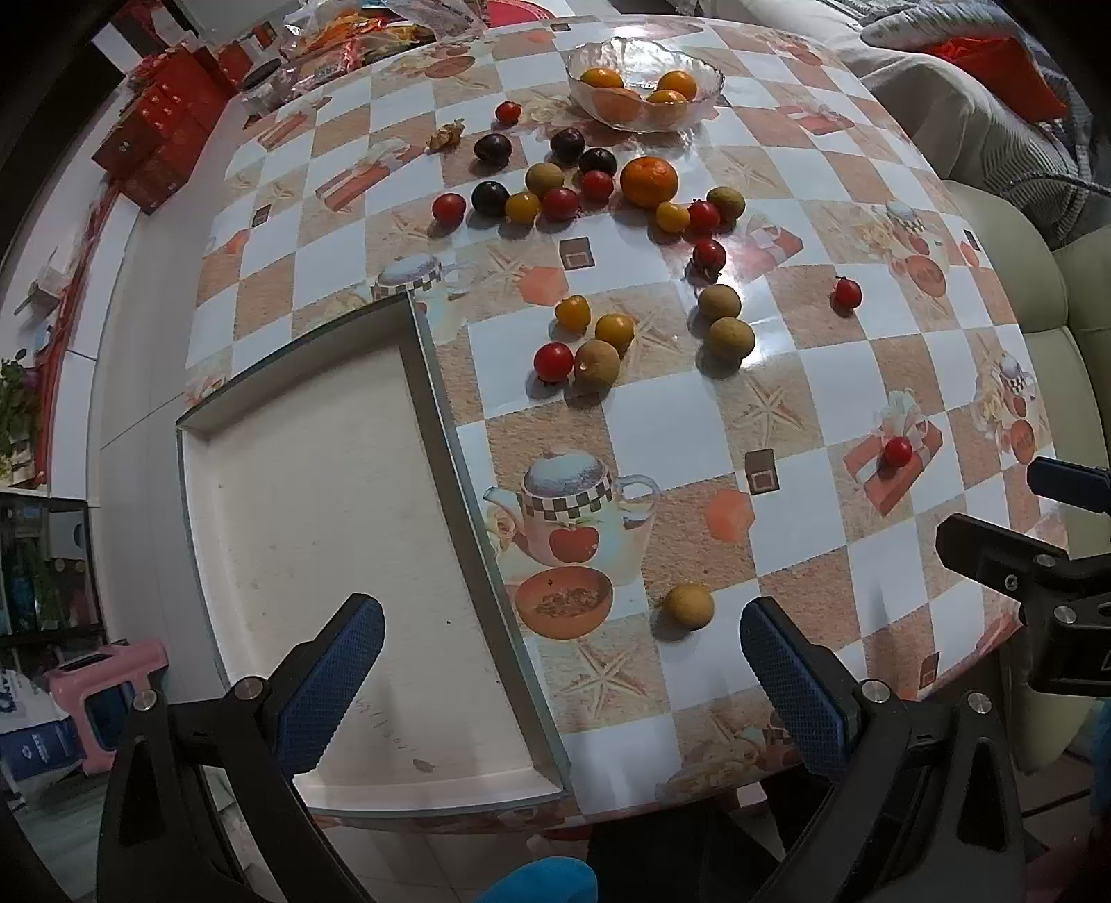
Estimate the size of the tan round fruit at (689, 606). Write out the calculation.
True size ≈ 2.4 cm
Edges: (675, 621), (708, 588)
Apparent size = √((708 - 675)² + (621 - 588)²) = 47 px
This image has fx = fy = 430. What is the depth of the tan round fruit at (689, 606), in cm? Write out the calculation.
Distance from the camera = focal length · true size / apparent size = 430 · 2.4 / 47 = 22.0 cm
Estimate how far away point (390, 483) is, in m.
0.24
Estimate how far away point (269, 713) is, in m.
0.06
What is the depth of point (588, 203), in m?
0.26
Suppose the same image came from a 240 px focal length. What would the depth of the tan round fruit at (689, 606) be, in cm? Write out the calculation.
Distance from the camera = focal length · true size / apparent size = 240 · 2.4 / 47 = 12.3 cm
